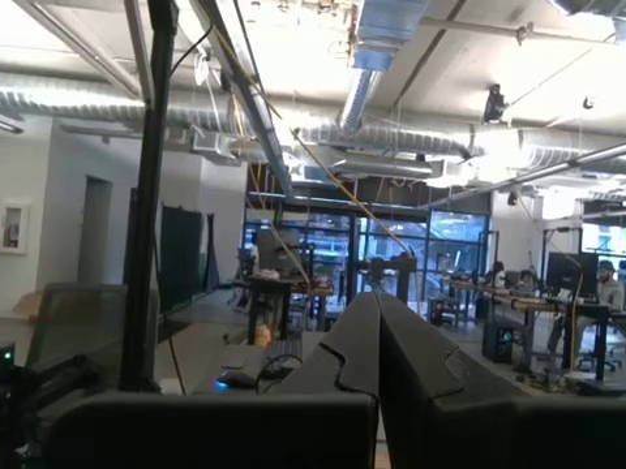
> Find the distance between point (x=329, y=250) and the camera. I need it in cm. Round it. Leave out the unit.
563
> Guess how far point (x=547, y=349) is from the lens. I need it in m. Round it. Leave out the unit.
4.91
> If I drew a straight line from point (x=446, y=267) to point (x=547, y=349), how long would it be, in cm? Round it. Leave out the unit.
166
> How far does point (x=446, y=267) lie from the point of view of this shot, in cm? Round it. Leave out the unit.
593
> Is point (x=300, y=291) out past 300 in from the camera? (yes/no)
no
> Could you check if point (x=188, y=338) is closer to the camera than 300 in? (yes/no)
yes
